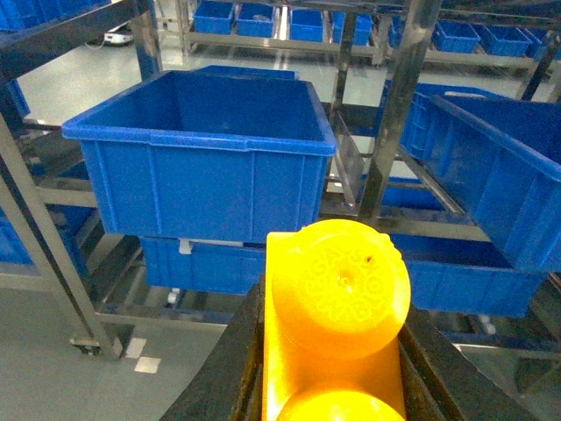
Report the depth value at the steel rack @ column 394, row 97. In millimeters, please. 543 millimeters.
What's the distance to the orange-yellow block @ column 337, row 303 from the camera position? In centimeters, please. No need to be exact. 7 centimeters.
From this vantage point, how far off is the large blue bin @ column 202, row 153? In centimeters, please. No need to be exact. 47 centimeters.
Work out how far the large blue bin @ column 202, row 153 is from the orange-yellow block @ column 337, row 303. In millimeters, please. 435 millimeters.
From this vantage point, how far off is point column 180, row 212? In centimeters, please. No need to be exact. 53 centimeters.
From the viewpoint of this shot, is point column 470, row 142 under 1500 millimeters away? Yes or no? Yes.
